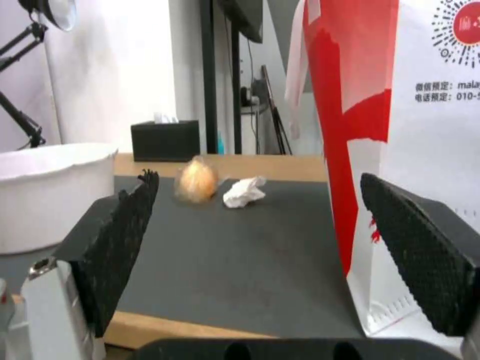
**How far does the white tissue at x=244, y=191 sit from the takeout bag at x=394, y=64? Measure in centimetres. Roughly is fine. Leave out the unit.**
31

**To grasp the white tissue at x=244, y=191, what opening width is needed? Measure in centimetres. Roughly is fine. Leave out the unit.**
4

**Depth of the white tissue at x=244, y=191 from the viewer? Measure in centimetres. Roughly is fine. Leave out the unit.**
46

